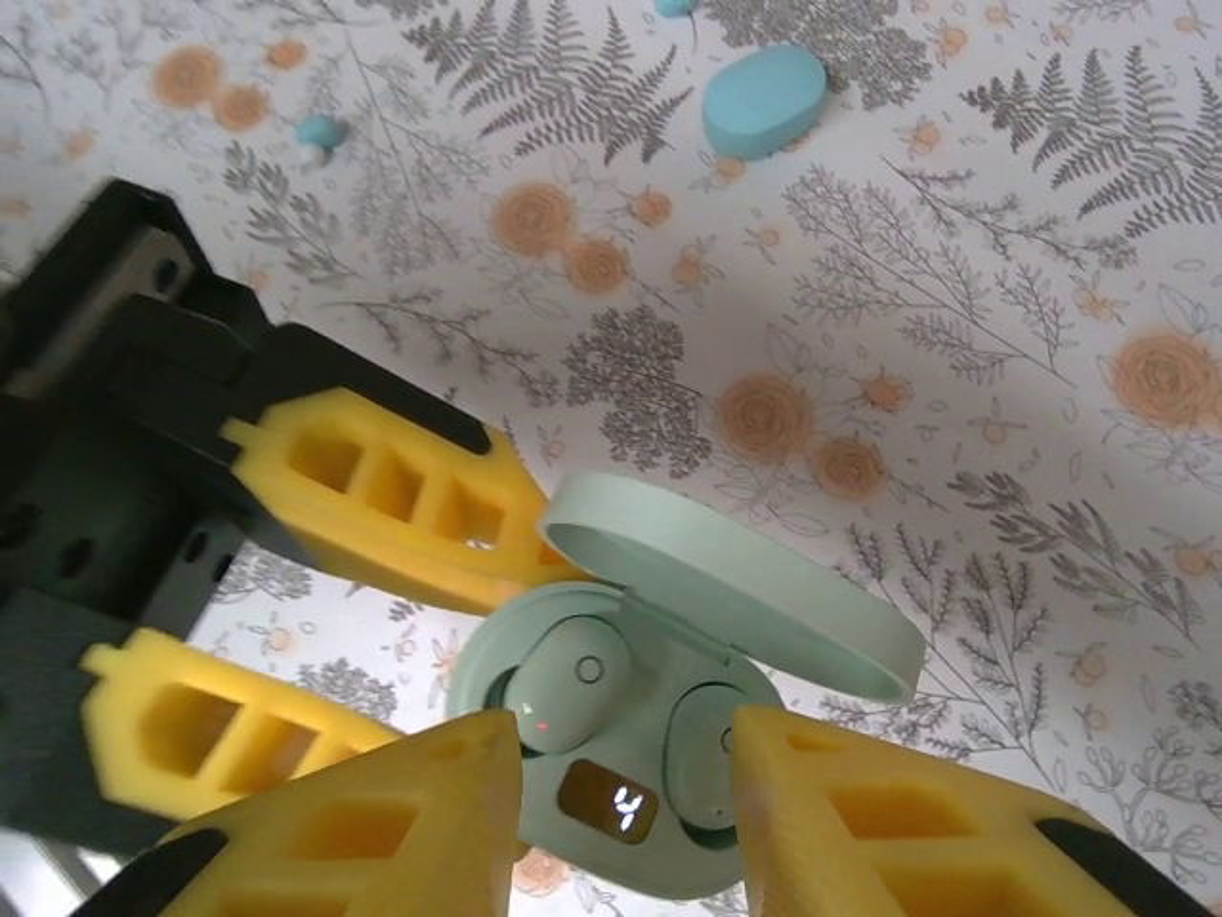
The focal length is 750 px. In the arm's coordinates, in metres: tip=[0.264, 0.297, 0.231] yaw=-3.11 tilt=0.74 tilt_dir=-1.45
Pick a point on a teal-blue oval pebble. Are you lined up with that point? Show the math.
Teal-blue oval pebble: at (764, 96)
Where the gripper would land if lowered vertically: (635, 732)
Gap right in the image ~ 0.056 m
Gap up in the image ~ 0.265 m
Image right, in the arm's axes = (cos(yaw), sin(yaw)) = (cos(-3.11), sin(-3.11)) = (-1.000, -0.032)
Image up, in the arm's axes = (-sin(yaw), cos(yaw)) = (0.032, -1.000)
Move = gap right * image right + gap up * image up = 0.056 * (-1.000, -0.032) + 0.265 * (0.032, -1.000) = (-0.048, -0.267) m
Target = tip + move = (0.264, 0.297) + (-0.048, -0.267) = (0.216, 0.030) m
Length of the move = sqrt((-0.048)**2 + (-0.267)**2) = 0.271 m
Lined up (within 0.02 m)? 0.271 >= 0.02, so no
